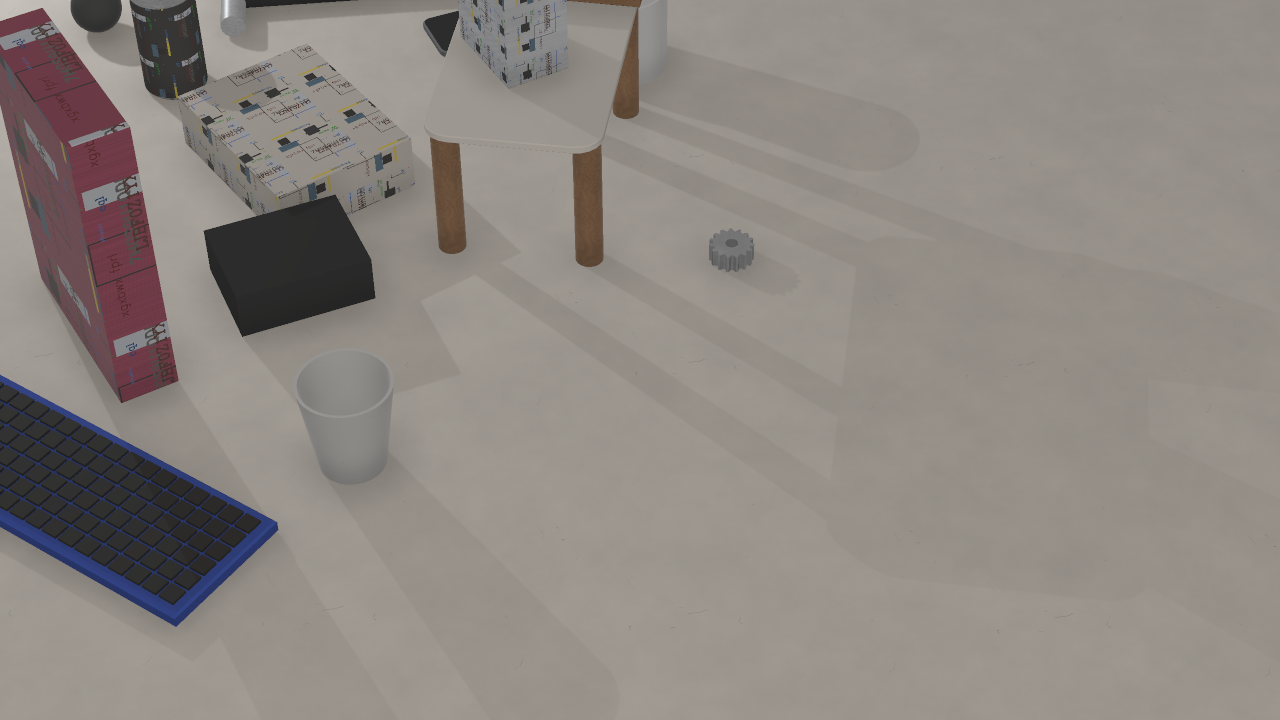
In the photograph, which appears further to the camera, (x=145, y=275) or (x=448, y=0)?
(x=448, y=0)

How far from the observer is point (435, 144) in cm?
219.7

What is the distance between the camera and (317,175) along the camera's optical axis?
89.75 inches

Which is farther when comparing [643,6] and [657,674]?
[643,6]

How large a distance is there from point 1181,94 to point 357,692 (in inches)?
44.13

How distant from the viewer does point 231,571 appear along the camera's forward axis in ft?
6.506

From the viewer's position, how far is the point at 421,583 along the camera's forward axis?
6.495 feet

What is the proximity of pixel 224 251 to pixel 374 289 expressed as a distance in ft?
0.474

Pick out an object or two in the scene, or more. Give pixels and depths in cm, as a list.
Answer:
- gear [731,250]: 226.1 cm

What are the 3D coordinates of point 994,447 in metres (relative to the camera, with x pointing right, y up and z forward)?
(0.315, -0.078, 2.093)

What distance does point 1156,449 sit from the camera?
2.091 meters

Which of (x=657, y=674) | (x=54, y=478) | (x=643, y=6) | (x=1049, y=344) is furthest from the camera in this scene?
(x=643, y=6)

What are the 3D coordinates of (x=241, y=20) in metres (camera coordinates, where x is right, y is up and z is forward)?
(-0.429, 0.365, 2.536)

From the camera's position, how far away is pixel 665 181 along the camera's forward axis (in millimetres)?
2367

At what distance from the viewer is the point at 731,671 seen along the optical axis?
1.910 m

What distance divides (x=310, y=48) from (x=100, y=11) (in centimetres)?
25.8

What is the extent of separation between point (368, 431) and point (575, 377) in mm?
231

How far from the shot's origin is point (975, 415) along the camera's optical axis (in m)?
2.123
